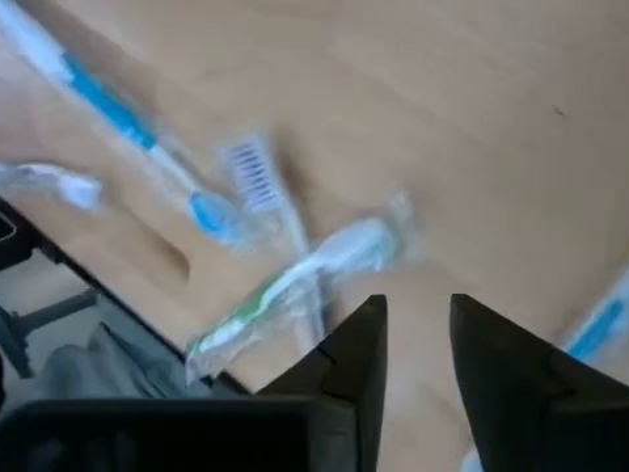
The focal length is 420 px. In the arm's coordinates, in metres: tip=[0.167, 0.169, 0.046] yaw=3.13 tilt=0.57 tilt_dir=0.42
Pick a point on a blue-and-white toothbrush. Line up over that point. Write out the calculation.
Blue-and-white toothbrush: at (218, 216)
Spot straight below the gripper: (473, 230)
Error right in the picture ≈ -0.108 m
Error up in the picture ≈ -0.018 m (measured in the arm's xy plane; from this camera angle, the point appears above the landing spot)
Picture right, in the arm's axes = (cos(yaw), sin(yaw)) = (cos(3.13), sin(3.13)) = (-1.000, 0.012)
Picture up, in the arm's axes = (-sin(yaw), cos(yaw)) = (-0.012, -1.000)
Move = error right × picture right + error up × picture up = -0.108 × (-1.000, 0.012) + (-0.018) × (-0.012, -1.000) = (0.108, 0.017) m
Target = tip + move = (0.167, 0.169) + (0.108, 0.017) = (0.275, 0.186) m
Length of the move = √(0.108² + 0.017²) = 0.109 m
Lined up already (within 0.02 m)? 0.109 ≥ 0.02, so no
